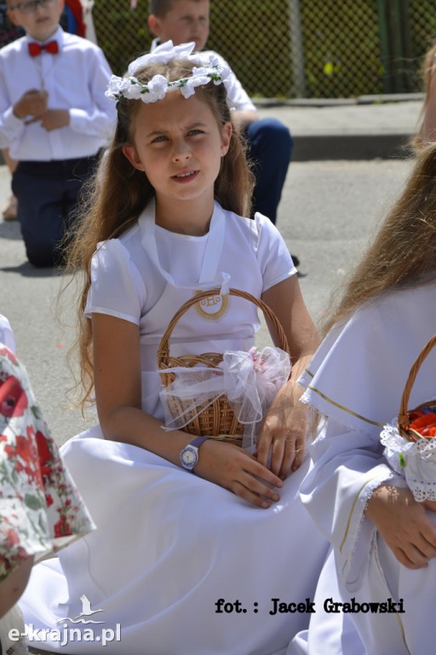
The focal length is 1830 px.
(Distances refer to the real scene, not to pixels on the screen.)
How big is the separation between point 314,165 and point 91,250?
10.4m

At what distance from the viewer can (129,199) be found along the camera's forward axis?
561cm

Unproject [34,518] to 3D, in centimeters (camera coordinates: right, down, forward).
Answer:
(-32, 33, 315)

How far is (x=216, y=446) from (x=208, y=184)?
961mm

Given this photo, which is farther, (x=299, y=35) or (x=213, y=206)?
(x=299, y=35)

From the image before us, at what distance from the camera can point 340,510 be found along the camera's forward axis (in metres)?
3.90

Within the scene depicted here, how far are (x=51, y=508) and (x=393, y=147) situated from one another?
1242 cm

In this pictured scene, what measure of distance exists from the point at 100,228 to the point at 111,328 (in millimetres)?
572

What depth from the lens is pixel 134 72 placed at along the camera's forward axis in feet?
17.9

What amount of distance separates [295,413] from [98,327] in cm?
63

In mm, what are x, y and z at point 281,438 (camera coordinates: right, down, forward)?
(166, 290, 4778)

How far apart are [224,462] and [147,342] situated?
2.32ft

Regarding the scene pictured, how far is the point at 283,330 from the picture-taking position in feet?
16.8

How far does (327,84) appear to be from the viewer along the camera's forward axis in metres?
20.1

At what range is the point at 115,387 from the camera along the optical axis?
5.03 meters

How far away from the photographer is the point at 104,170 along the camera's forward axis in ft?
18.7

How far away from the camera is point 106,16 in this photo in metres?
21.0

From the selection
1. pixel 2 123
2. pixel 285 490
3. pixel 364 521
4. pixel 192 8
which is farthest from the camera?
pixel 2 123

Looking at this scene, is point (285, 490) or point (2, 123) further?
point (2, 123)

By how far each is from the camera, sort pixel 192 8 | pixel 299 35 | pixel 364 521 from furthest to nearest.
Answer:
pixel 299 35
pixel 192 8
pixel 364 521

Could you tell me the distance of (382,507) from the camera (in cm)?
376

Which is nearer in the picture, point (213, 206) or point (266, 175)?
point (213, 206)

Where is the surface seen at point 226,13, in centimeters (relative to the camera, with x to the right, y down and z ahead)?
(10, -346, 2016)
